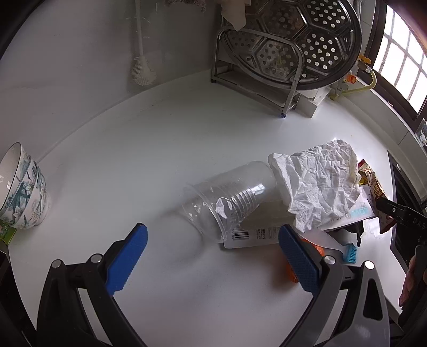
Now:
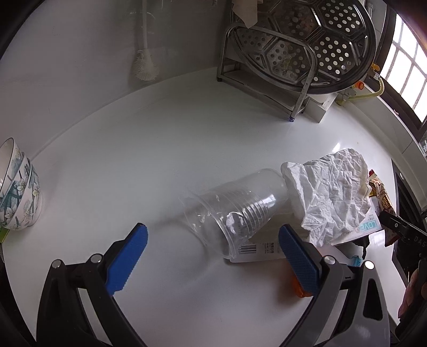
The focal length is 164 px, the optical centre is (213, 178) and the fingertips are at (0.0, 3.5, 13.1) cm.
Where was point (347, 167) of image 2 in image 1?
[334, 156]
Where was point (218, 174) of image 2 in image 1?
[213, 169]
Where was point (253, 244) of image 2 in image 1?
[246, 231]
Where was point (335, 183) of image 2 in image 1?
[322, 172]
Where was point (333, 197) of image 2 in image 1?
[321, 185]
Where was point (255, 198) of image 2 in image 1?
[245, 188]
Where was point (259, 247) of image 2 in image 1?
[251, 233]
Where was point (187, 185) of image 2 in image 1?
[184, 179]
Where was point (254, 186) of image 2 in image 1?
[245, 177]
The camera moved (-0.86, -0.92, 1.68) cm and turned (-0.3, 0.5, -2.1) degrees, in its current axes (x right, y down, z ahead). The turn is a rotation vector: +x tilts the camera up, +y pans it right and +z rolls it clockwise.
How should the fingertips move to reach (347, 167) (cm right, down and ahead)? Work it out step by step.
In image 1: (334, 156)
Lens distortion: too large to triangulate
Depth by eye ~ 15.5 cm
Right of the camera ~ 16.8 cm
Down from the camera ~ -1.5 cm
Offset = (right, down, depth) - fingertips = (16.8, -1.5, 15.5) - (0.0, 3.5, 13.1) = (16.8, -5.0, 2.4) cm
Between the fingers? no
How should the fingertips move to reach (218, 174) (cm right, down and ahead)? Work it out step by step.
In image 1: (213, 169)
Lens distortion: small
Without the rotation = (213, 169) rotated by (0.3, -0.5, 2.1) degrees = (212, 168)
Parallax in x = 212 - 218 = -6 px, too small to triangulate
Depth by eye ~ 20.8 cm
Right of the camera = (x - centre x) * depth / focal length = (218 - 213) * 20.8 / 164 = 0.6 cm
Down from the camera = (y - centre y) * depth / focal length = (174 - 178) * 20.8 / 164 = -0.5 cm
Offset = (right, down, depth) - fingertips = (0.6, -0.5, 20.8) - (0.0, 3.5, 13.1) = (0.6, -4.0, 7.7) cm
Between the fingers? no
